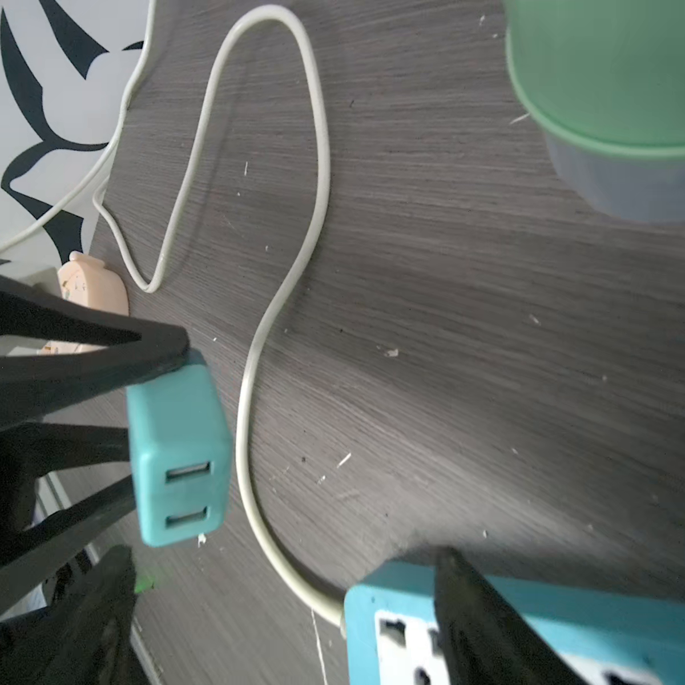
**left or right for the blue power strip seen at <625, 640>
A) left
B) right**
B

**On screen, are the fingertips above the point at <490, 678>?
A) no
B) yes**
B

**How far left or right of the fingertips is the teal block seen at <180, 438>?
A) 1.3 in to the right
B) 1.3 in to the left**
B

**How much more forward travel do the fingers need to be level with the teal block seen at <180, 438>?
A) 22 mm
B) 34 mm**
A

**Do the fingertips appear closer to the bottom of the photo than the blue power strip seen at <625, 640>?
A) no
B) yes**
A

